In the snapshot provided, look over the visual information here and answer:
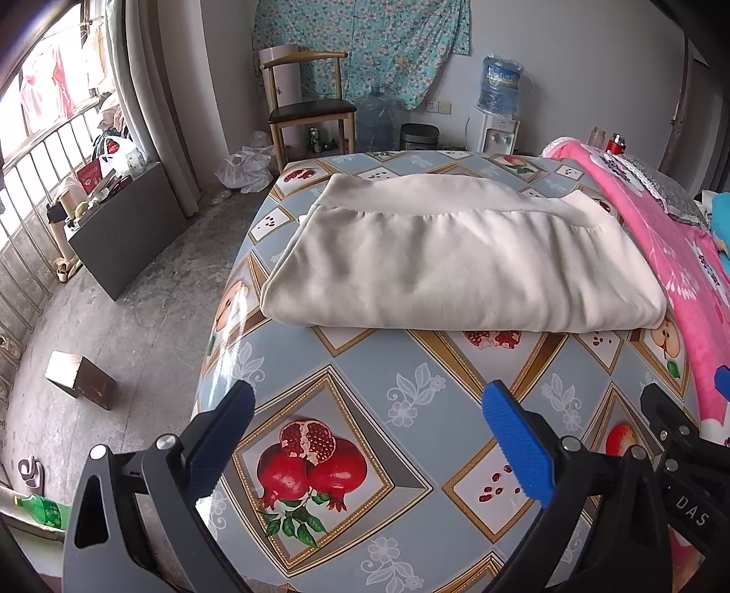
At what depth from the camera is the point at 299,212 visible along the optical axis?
395 millimetres

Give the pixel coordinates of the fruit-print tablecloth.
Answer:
(410, 410)

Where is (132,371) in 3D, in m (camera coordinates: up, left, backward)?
(-0.234, 0.849, -0.739)

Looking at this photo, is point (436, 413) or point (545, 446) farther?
point (436, 413)

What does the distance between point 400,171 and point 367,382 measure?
1.309ft

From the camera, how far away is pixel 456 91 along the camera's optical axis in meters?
1.399

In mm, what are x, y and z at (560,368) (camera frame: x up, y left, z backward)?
(-62, -198, -231)

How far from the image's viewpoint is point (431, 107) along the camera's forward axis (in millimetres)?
1518

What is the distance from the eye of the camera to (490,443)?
0.645 ft

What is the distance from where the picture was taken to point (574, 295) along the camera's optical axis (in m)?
0.241

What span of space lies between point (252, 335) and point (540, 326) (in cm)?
28.8

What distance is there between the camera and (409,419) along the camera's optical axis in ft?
0.704

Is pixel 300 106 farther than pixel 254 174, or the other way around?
pixel 254 174

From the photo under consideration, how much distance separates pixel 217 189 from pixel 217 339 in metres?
1.525

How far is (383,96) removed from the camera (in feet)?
4.619

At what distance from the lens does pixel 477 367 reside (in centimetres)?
24.2

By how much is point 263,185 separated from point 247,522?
1553 millimetres

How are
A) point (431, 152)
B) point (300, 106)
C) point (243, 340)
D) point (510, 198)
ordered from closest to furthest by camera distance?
point (243, 340), point (510, 198), point (431, 152), point (300, 106)
